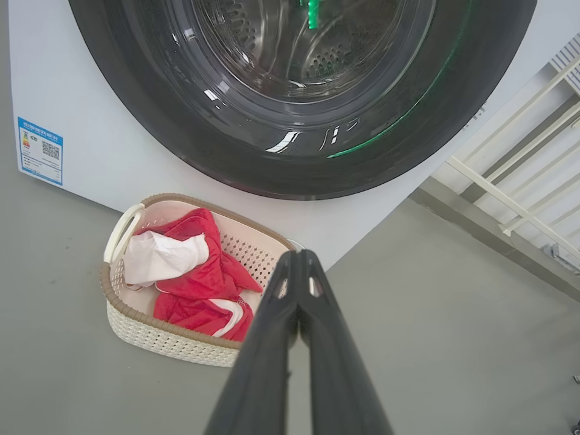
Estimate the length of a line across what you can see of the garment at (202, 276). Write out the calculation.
Real span ≈ 15.9 cm
Edges: (156, 284), (246, 270)
Apparent span = sqrt((246 - 156)^2 + (284 - 270)^2) = 91 px
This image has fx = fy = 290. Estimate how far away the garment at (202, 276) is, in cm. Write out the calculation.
Distance = focal length * real span / apparent span = 290 * 15.9 / 91 = 50.7 cm
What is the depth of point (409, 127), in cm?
38.3
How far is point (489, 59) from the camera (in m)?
0.32
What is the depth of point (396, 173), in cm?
42.0
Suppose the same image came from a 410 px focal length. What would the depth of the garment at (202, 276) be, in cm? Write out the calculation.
Distance = focal length * real span / apparent span = 410 * 15.9 / 91 = 71.6 cm
